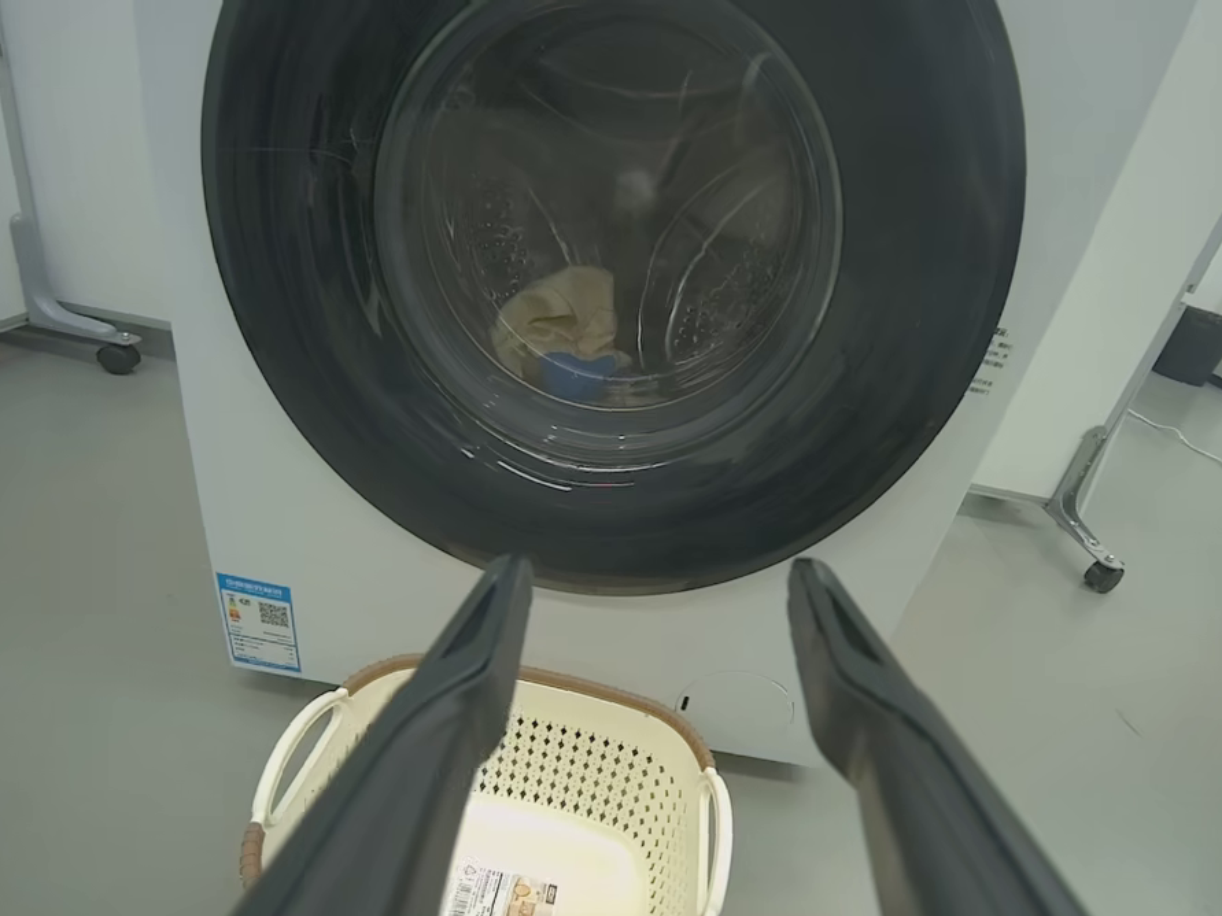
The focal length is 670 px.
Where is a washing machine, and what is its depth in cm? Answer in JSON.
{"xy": [756, 200], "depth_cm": 41.9}
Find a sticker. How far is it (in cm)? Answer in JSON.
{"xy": [255, 601], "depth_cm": 57.4}
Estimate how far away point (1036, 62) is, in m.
0.352
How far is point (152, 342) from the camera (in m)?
1.144
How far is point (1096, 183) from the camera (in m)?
0.382
